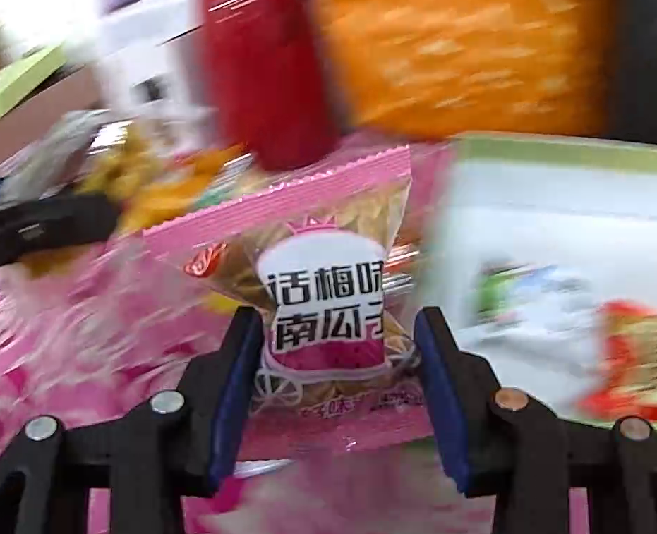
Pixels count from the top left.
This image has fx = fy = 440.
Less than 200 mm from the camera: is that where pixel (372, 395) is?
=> yep
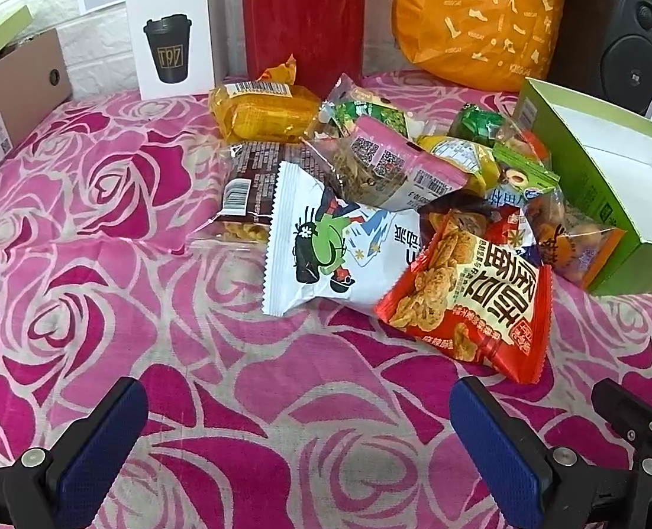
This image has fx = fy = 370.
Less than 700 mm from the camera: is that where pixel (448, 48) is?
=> yep
